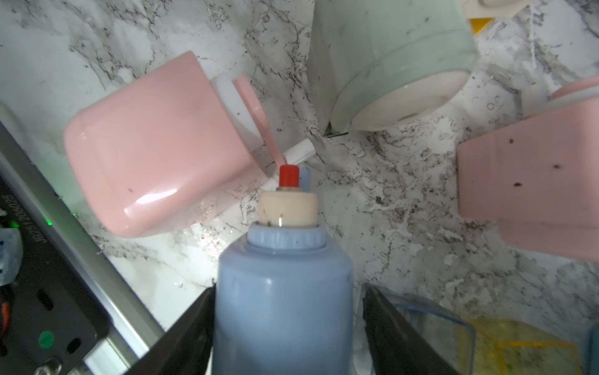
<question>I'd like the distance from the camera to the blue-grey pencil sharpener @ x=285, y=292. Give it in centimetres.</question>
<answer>about 6.4 centimetres</answer>
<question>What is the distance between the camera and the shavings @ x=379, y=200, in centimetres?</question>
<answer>about 15.5 centimetres</answer>
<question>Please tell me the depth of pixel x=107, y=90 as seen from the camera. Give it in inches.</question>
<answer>about 6.4 inches</answer>
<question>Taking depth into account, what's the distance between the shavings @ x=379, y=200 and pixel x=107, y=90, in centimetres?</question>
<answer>about 22.4 centimetres</answer>
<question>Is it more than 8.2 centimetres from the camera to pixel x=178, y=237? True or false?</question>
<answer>true</answer>
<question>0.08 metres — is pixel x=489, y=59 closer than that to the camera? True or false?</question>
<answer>false</answer>
